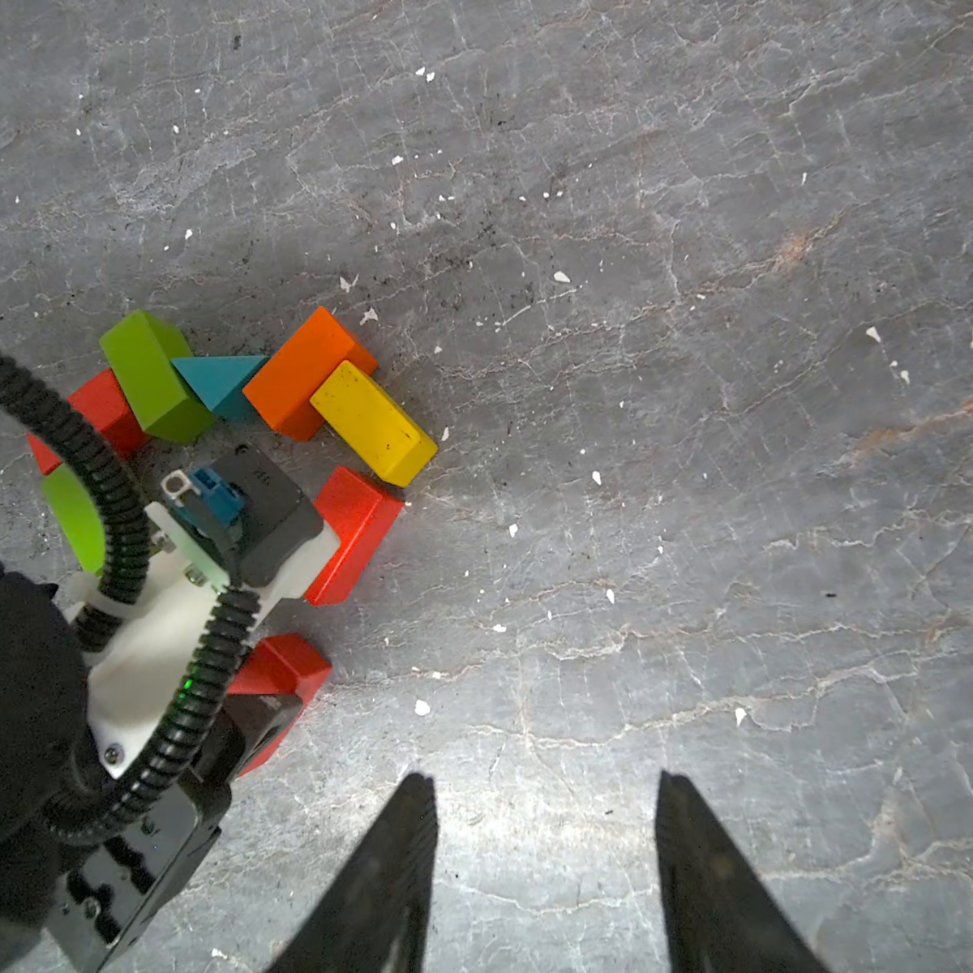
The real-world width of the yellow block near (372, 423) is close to 3 cm.
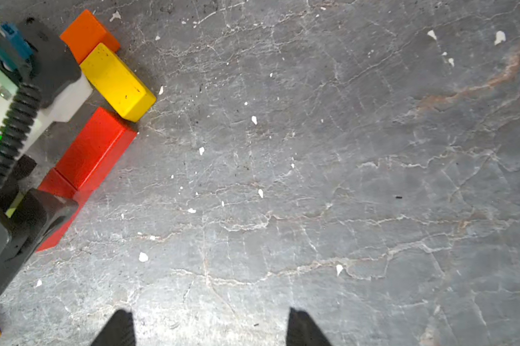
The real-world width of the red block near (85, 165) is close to 4 cm.
